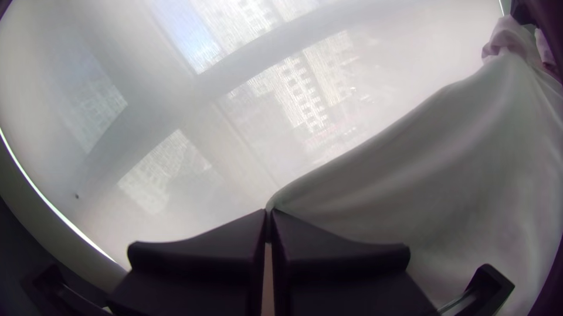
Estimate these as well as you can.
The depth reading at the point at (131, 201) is 36.4cm.
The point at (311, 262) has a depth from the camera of 4.0cm.
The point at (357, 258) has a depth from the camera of 3.9cm.
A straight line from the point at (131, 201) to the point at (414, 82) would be 65.5cm long.
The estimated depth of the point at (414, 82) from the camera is 31.4cm.
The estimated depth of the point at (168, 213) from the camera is 39.3cm.
